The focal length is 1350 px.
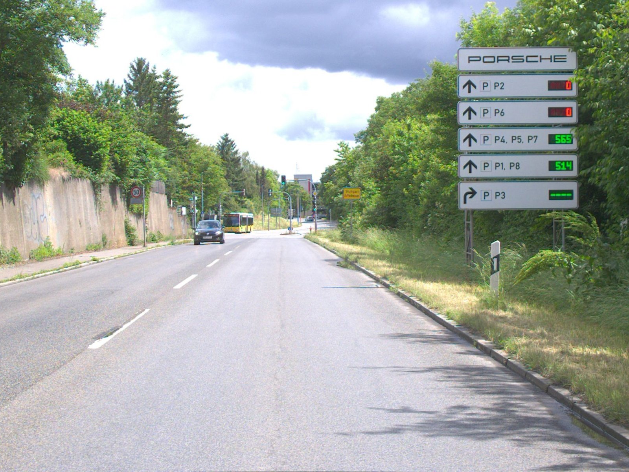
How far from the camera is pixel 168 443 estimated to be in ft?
29.5

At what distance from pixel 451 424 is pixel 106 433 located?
2.48 metres

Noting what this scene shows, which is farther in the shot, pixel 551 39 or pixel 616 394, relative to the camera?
pixel 551 39

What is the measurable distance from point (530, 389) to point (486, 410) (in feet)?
4.51

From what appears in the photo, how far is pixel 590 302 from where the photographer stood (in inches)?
805

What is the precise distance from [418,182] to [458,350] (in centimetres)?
5051

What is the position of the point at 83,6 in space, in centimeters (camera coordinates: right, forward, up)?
(-697, 4048, 687)

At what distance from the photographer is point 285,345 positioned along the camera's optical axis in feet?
51.1

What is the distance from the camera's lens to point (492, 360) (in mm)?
14321

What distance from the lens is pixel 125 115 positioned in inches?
2834

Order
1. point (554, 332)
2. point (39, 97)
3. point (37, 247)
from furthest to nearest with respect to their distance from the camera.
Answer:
point (37, 247), point (39, 97), point (554, 332)

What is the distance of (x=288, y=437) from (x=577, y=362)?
13.7ft

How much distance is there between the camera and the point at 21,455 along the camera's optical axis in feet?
27.8

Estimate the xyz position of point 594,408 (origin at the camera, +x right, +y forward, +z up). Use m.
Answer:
(2.15, 10.34, -1.31)

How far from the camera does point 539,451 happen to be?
28.8 feet

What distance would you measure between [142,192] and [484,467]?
205 feet

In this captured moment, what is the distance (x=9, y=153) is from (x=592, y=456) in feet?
107

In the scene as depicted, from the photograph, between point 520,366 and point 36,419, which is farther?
point 520,366

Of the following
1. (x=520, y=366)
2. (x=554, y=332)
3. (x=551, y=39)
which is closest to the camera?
(x=520, y=366)

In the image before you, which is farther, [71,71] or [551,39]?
[71,71]

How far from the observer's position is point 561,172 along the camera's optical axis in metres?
28.0

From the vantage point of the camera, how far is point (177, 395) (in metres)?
11.4

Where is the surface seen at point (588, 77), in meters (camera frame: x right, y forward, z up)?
(5.69, 28.08, 3.27)
